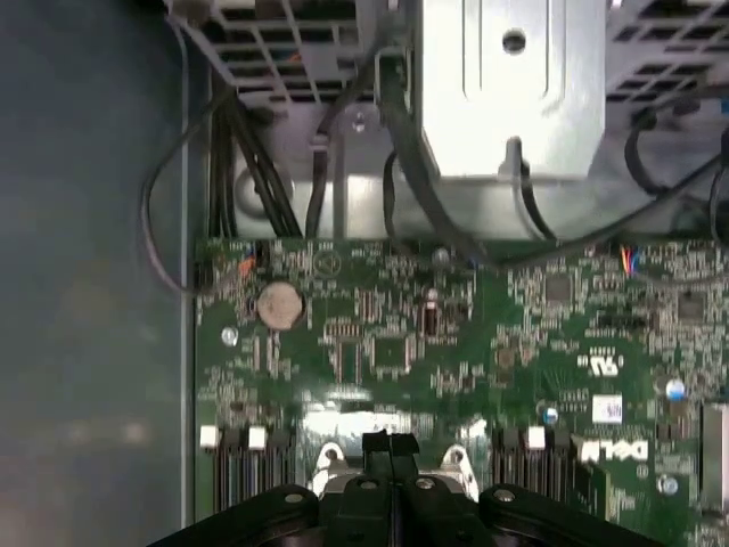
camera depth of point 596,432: 20 centimeters.
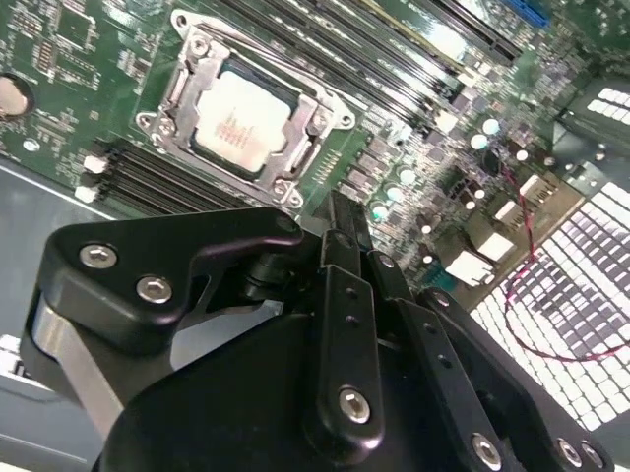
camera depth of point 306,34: 19 centimeters.
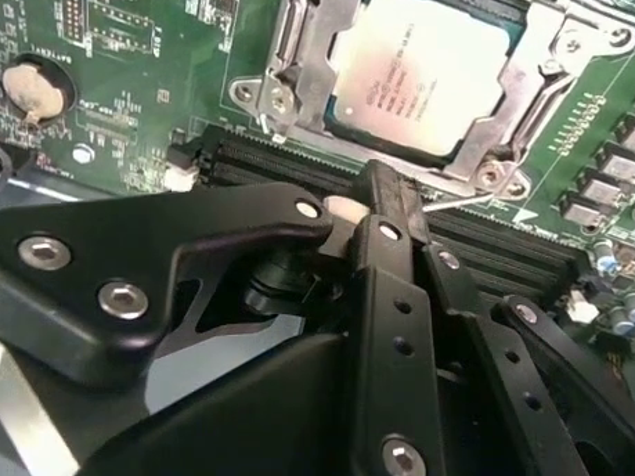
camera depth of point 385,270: 11 centimeters.
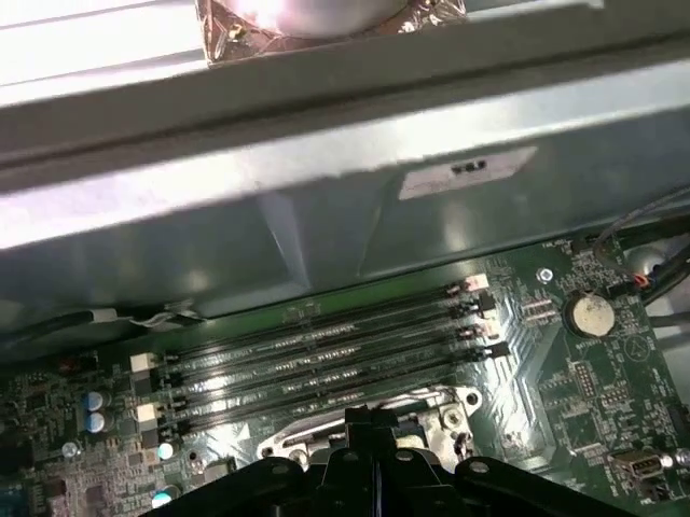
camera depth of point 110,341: 20 centimeters.
